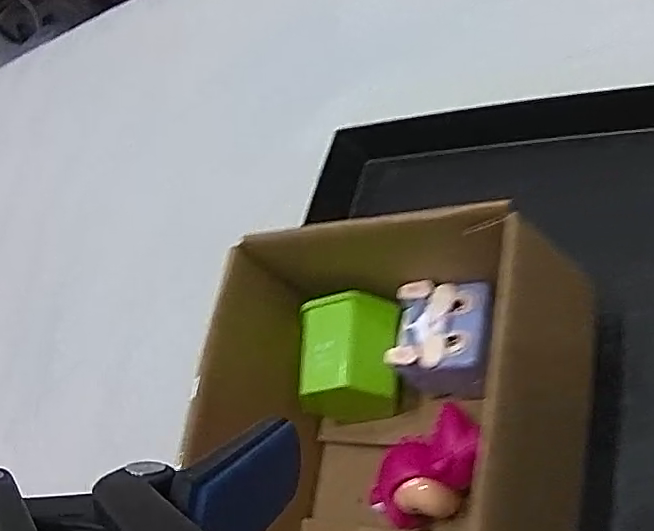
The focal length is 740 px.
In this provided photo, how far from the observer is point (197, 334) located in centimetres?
50.4

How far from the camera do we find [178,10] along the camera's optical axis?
0.729m

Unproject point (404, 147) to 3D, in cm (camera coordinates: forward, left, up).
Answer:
(44.8, -4.6, 7.2)

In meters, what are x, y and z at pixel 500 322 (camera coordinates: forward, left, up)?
(0.259, -0.062, -0.020)

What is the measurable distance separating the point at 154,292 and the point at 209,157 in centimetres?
11.4

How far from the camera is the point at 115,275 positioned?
598 mm

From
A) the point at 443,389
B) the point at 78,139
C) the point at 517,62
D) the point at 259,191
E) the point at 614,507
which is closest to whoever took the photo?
the point at 614,507

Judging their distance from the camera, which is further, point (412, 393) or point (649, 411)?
point (412, 393)

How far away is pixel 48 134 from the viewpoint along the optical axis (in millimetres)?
799

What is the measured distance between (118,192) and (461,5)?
34.2 cm

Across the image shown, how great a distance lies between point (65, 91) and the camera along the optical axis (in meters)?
0.820

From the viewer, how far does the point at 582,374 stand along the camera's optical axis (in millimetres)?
291

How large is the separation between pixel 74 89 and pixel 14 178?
0.123 metres

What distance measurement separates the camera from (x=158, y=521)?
83 millimetres

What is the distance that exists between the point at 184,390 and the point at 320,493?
0.150m

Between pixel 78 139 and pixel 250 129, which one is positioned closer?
pixel 250 129

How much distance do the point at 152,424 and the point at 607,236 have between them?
0.325 metres

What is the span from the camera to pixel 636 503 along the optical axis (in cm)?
28.9

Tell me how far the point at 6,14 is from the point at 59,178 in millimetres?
1059

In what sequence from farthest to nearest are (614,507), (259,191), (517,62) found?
(259,191), (517,62), (614,507)

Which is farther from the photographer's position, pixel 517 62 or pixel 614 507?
pixel 517 62

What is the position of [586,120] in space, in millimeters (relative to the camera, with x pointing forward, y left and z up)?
(371, -136, 78)

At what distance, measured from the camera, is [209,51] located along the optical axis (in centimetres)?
65.3
